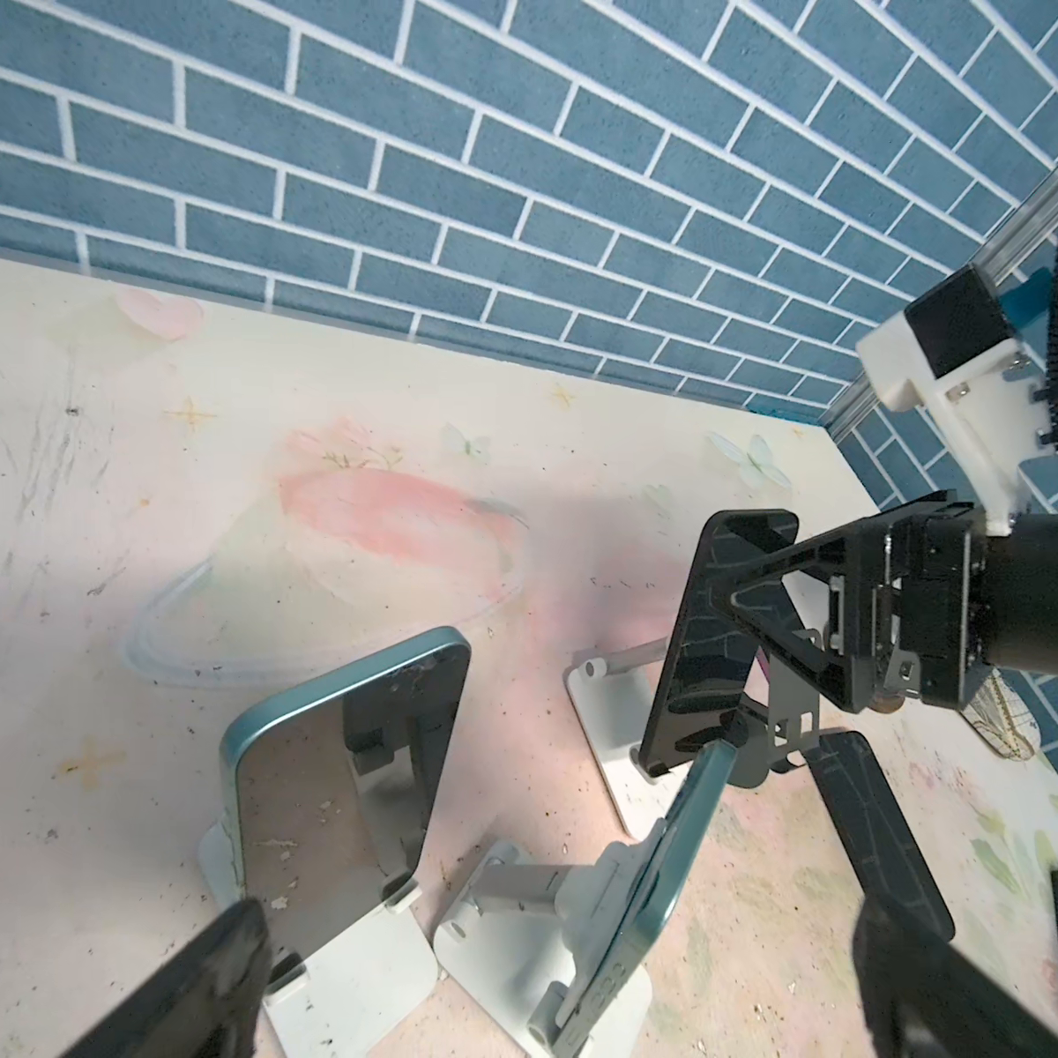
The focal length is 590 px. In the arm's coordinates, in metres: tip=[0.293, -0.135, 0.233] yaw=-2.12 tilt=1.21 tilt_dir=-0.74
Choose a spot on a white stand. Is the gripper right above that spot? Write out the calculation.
White stand: pixel (353, 989)
Where the gripper would land: (313, 1044)
Gap right in the image ≈ 0.011 m
Gap up in the image ≈ 0.018 m
Image right, in the arm's axes = (cos(yaw), sin(yaw)) = (cos(-2.12), sin(-2.12)) = (-0.522, -0.853)
Image up, in the arm's axes = (-sin(yaw), cos(yaw)) = (0.853, -0.522)
Move = gap right * image right + gap up * image up = 0.011 * (-0.522, -0.853) + 0.018 * (0.853, -0.522) = (0.010, -0.019) m
New position = tip + move = (0.293, -0.135) + (0.010, -0.019) = (0.303, -0.154) m
Length of the move = sqrt(0.010^2 + (-0.019)^2) = 0.021 m
Lined up (within 0.02 m)? 0.021 >= 0.02, so no
